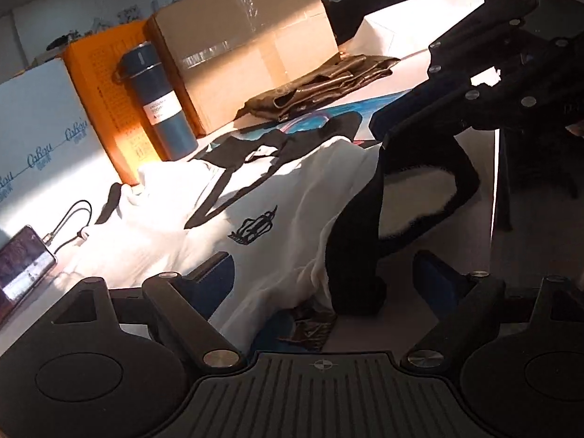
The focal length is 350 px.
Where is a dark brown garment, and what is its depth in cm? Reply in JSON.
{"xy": [335, 78], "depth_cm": 53.8}
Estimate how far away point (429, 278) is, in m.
0.114
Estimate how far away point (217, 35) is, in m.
0.647
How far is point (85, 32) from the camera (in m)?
3.285
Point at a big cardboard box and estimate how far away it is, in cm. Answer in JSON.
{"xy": [239, 40], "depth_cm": 67.9}
